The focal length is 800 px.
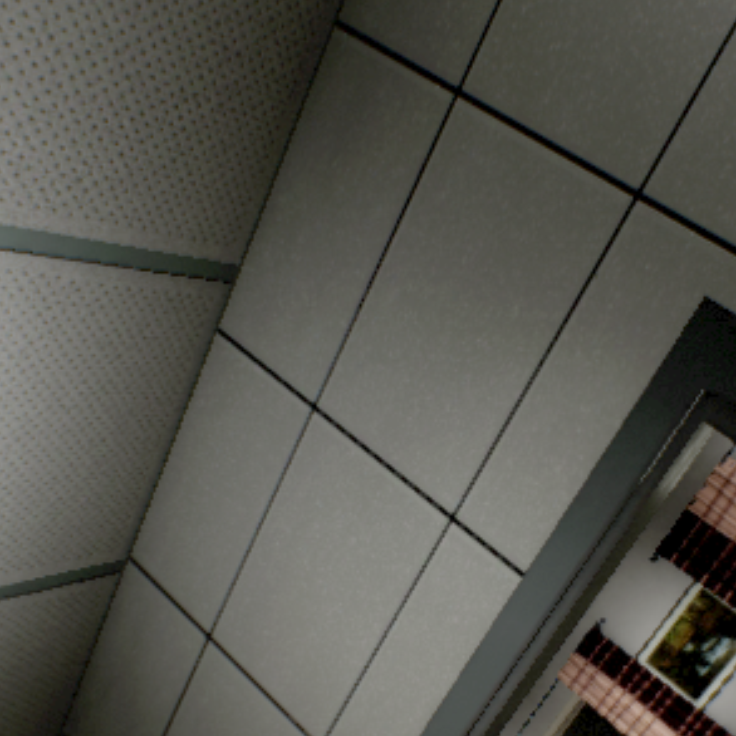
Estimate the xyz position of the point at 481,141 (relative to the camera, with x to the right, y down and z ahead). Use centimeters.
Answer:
(26, -48, 187)

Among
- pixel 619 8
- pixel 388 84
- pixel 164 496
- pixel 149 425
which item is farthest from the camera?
pixel 164 496

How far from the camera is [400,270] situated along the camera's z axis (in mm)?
1989

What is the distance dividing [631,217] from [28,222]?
1.21 metres

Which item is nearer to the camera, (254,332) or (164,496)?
(254,332)

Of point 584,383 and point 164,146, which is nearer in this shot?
point 584,383

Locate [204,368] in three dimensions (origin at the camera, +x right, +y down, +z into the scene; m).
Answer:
(-0.45, 0.02, 2.37)

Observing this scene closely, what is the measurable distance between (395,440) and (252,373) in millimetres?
494

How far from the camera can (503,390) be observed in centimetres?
182

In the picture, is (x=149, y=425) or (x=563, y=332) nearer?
(x=563, y=332)

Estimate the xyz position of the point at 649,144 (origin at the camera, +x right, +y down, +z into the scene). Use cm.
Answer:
(56, -43, 165)

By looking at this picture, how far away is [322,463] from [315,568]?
11.4 inches

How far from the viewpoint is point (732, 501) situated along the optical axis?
5.93 m

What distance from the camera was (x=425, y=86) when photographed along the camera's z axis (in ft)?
6.42

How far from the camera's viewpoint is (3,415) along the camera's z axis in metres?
1.96

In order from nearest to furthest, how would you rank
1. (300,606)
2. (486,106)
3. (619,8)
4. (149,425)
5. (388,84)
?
(619,8) < (486,106) < (388,84) < (300,606) < (149,425)

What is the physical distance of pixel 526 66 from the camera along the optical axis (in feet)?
5.94

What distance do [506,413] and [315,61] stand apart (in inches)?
37.5

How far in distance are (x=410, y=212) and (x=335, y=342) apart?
0.37m

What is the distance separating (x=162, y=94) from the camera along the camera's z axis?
1.85 m

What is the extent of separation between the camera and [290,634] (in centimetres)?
219

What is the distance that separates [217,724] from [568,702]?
5.38 metres

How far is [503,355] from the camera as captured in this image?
1.82 meters
